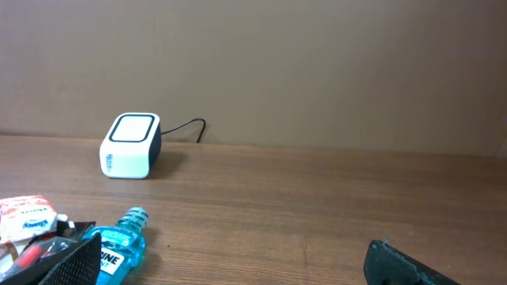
Q: Turning the picture 90 degrees anticlockwise into portrait, which half would hold the blue mouthwash bottle at (122, 238), the bottom or top?
A: bottom
Q: Holding the gripper still, which way must the blue mouthwash bottle at (122, 238) be shifted, left or right as the camera sees it, to end up at the gripper?
A: right
